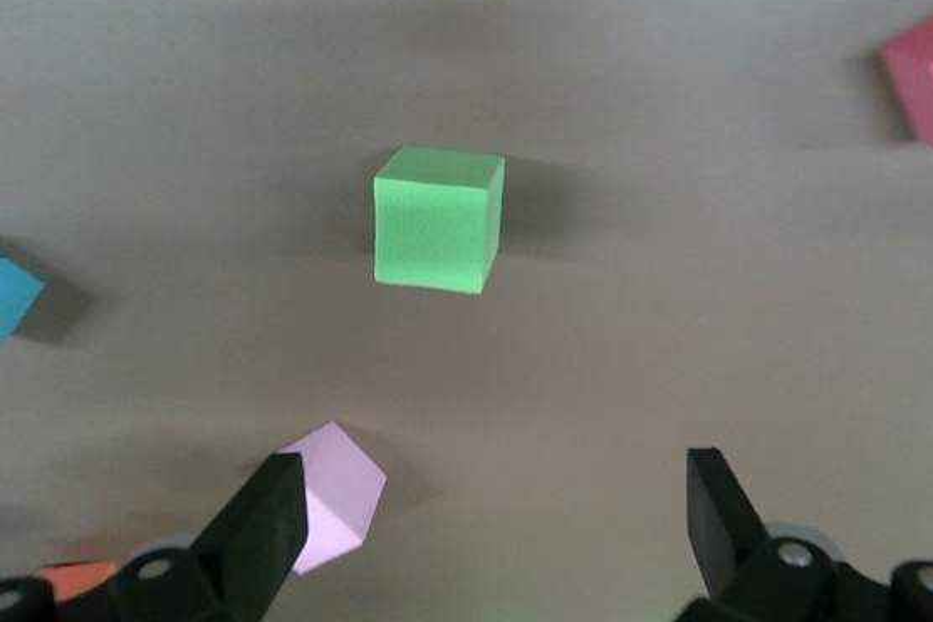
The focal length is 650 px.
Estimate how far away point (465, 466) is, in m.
0.475
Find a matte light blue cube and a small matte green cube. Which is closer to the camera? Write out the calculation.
Matte light blue cube: pixel (20, 287), depth ≈ 42.5 cm
Small matte green cube: pixel (438, 198), depth ≈ 33.1 cm
Comparison: 33.1 < 42.5
Answer: small matte green cube
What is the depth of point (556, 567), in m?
0.508
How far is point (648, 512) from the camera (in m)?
0.479
